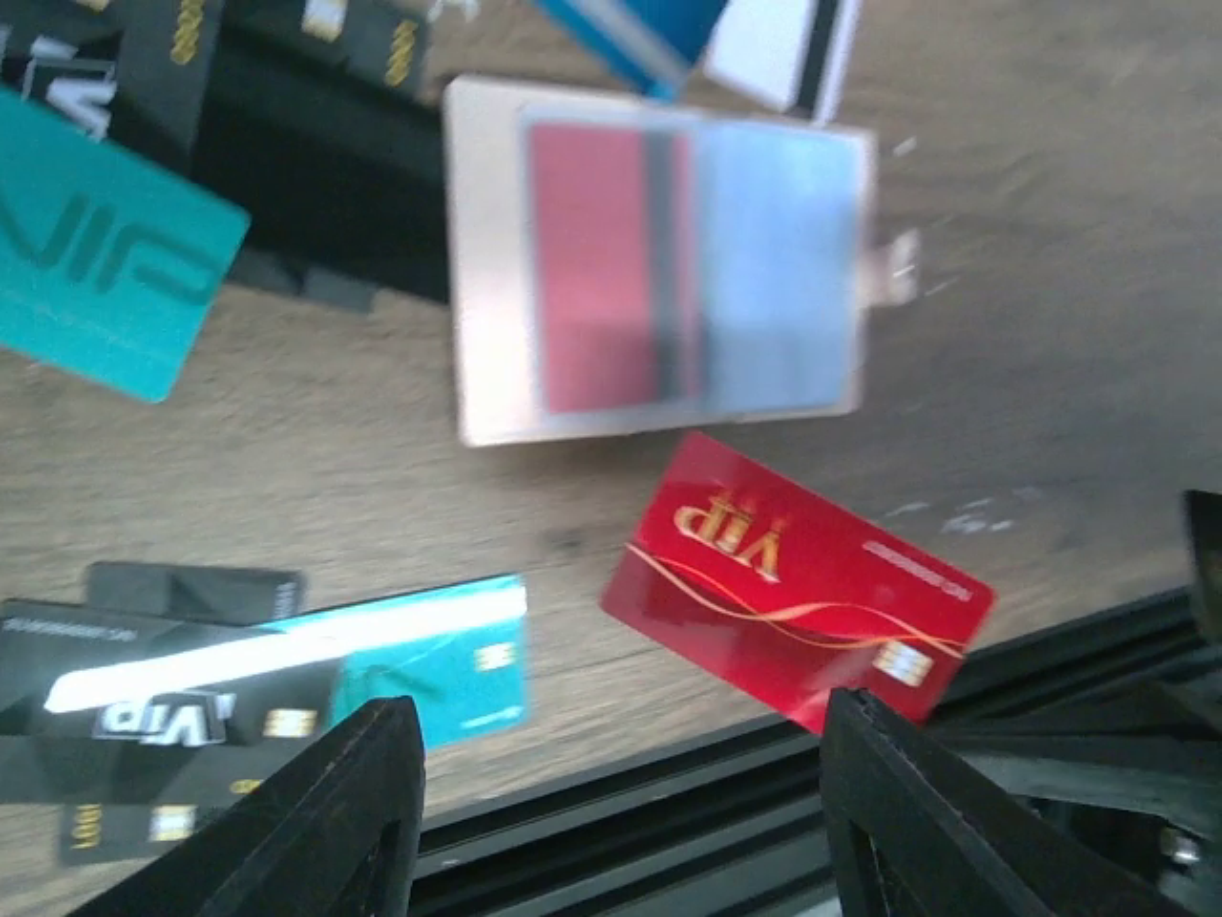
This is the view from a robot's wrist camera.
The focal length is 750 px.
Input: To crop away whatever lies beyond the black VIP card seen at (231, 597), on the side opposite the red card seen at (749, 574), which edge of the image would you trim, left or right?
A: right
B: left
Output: B
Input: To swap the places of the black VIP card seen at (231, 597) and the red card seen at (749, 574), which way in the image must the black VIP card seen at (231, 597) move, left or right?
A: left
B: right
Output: B
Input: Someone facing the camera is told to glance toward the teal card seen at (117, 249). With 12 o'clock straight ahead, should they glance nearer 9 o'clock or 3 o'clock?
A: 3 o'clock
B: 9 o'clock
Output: A
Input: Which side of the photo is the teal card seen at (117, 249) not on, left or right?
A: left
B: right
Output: B
